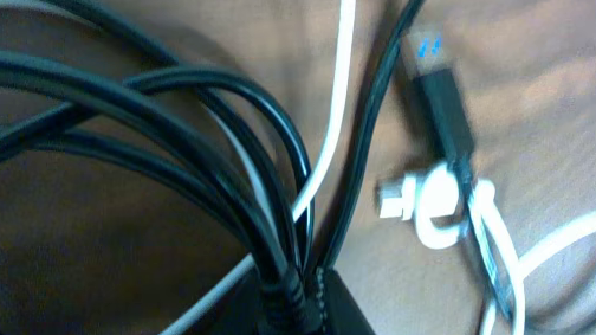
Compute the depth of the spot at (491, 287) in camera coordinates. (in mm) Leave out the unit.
131
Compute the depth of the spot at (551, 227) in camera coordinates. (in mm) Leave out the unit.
145
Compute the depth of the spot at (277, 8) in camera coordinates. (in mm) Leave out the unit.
102
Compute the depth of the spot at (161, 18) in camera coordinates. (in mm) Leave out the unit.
90
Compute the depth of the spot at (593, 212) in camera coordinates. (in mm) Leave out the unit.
155
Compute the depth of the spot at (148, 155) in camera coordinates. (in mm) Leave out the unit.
83
